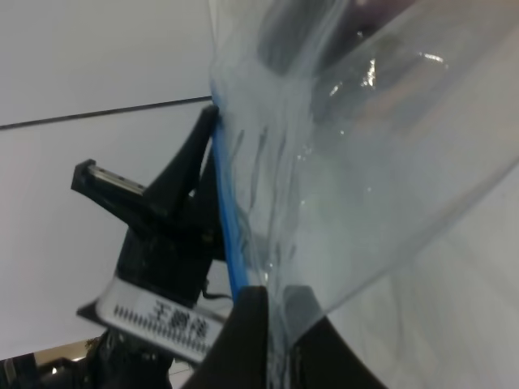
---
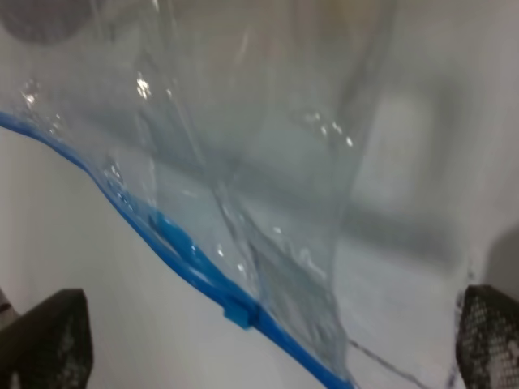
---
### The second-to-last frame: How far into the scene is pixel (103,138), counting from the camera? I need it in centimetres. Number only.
57.0

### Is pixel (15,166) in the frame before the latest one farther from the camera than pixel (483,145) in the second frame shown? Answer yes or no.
yes

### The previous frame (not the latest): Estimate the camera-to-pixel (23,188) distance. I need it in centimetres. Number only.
55.8

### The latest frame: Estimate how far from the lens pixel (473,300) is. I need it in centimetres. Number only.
11.3

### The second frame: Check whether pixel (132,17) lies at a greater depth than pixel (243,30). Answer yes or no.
yes

